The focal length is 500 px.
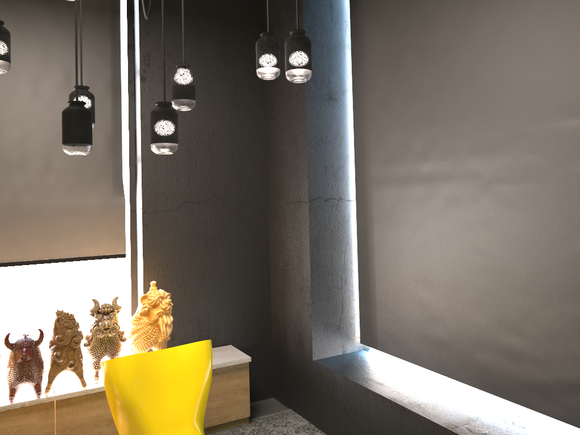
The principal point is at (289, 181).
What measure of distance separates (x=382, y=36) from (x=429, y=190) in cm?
124

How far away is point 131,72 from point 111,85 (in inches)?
7.9

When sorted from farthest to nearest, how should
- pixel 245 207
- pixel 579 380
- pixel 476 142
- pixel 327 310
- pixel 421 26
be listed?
pixel 245 207 > pixel 327 310 > pixel 421 26 > pixel 476 142 > pixel 579 380

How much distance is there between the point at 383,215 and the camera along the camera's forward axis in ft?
12.3

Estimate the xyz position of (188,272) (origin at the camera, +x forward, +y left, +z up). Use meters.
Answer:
(4.08, 0.82, -0.75)

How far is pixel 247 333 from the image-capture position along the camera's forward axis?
4307 mm

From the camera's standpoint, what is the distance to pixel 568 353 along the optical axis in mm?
2516

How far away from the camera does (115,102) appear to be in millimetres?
4079

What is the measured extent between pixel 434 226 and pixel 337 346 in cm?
132

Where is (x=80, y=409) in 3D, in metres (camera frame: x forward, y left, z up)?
(3.28, 1.37, -1.49)

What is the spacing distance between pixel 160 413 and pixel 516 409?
2.02 m

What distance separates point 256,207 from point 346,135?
1.02 m

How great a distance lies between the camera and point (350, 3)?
13.4ft

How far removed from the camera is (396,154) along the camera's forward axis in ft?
11.9

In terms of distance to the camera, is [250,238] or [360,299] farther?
[250,238]

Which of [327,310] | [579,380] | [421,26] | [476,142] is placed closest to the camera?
[579,380]

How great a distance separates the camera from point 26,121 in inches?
148

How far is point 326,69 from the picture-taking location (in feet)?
13.1

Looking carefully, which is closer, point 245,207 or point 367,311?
point 367,311

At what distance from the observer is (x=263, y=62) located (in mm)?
2525

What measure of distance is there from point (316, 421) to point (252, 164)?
212 cm

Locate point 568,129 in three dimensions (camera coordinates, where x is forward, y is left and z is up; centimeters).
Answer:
(251, -139, 26)

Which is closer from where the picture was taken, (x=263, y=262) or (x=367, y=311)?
(x=367, y=311)
